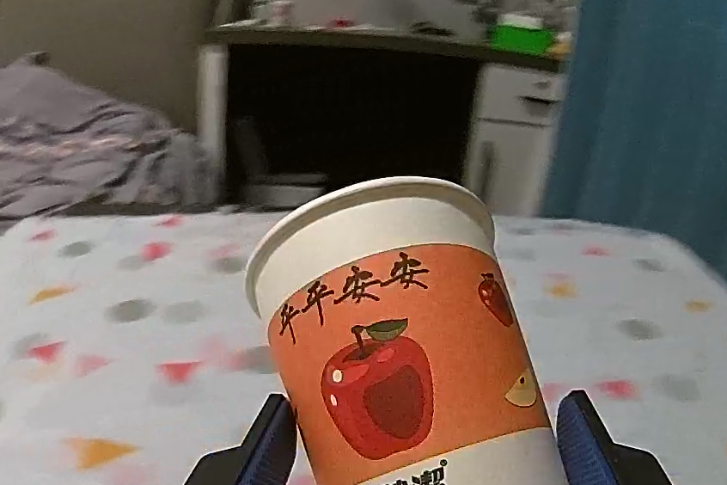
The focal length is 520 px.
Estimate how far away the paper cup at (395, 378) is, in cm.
10.6
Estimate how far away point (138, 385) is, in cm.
28.0
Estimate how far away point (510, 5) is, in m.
1.698
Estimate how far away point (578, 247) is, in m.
0.553
